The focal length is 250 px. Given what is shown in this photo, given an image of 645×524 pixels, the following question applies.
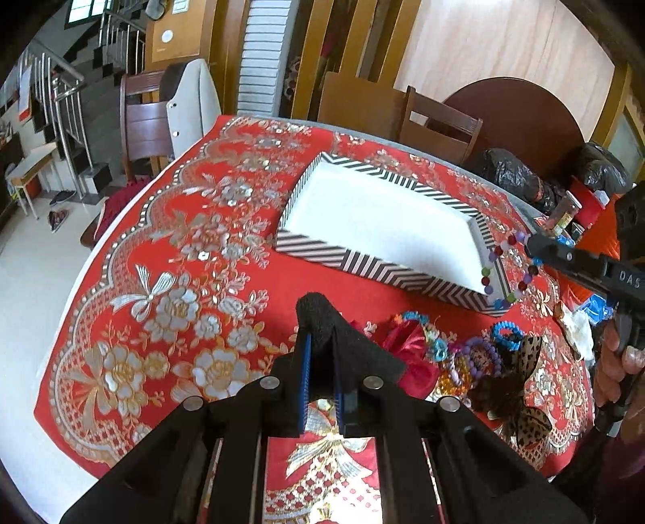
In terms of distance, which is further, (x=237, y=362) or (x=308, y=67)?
(x=308, y=67)

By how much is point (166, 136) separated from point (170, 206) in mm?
740

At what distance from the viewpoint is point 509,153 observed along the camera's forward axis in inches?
30.32

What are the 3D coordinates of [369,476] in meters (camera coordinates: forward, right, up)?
(0.148, 0.040, -0.180)

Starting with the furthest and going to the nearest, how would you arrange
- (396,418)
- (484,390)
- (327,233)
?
1. (327,233)
2. (484,390)
3. (396,418)

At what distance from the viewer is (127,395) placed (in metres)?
0.15

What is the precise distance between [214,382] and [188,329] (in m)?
0.06

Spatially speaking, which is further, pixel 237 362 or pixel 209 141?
pixel 209 141

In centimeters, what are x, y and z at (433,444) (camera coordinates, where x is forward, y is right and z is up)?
(5.8, 3.6, -5.8)

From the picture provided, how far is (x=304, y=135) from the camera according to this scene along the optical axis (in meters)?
0.55

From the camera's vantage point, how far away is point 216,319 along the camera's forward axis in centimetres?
22.0

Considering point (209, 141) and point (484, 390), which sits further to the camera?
point (209, 141)

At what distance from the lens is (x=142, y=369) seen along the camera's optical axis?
16.7cm

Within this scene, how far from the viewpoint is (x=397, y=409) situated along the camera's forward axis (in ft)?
0.21

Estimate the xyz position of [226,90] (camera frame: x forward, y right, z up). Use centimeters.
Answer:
(90.5, -45.1, 81.4)

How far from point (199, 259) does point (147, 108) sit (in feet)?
3.05

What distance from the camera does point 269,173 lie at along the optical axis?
404 mm

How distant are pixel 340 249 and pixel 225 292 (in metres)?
0.13

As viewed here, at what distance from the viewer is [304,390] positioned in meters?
0.08

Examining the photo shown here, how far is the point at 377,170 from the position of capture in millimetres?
416

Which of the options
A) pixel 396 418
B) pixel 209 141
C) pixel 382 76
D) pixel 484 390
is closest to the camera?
pixel 396 418

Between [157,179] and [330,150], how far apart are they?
1.183ft

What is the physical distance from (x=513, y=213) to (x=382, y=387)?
75.8 cm
